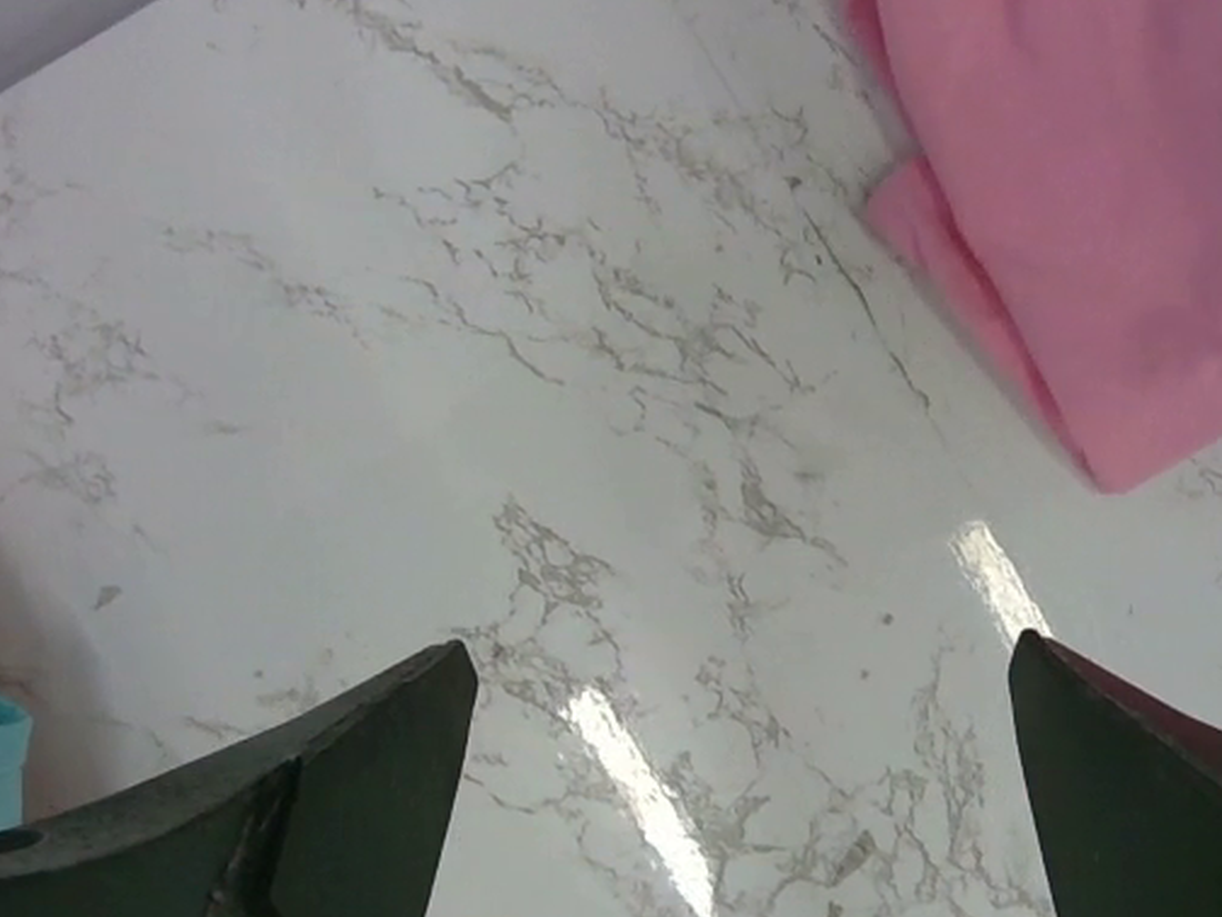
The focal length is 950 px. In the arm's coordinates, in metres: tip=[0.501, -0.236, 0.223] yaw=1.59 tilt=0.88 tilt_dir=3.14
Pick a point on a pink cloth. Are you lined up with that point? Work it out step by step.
Pink cloth: at (1198, 178)
Where the gripper would land if it went straight down: (733, 591)
Offset right in the picture ~ 0.171 m
Offset up in the picture ~ 0.149 m
Picture right, in the arm's axes = (cos(yaw), sin(yaw)) = (cos(1.59), sin(1.59)) = (-0.019, 1.000)
Picture up, in the arm's axes = (-sin(yaw), cos(yaw)) = (-1.000, -0.019)
Move = offset right * picture right + offset up * picture up = 0.171 * (-0.019, 1.000) + 0.149 * (-1.000, -0.019) = (-0.152, 0.168) m
Goal = tip + move = (0.501, -0.236) + (-0.152, 0.168) = (0.349, -0.068) m
Length of the move = sqrt((-0.152)**2 + 0.168**2) = 0.227 m
Lined up (within 0.02 m)? 0.227 >= 0.02, so no
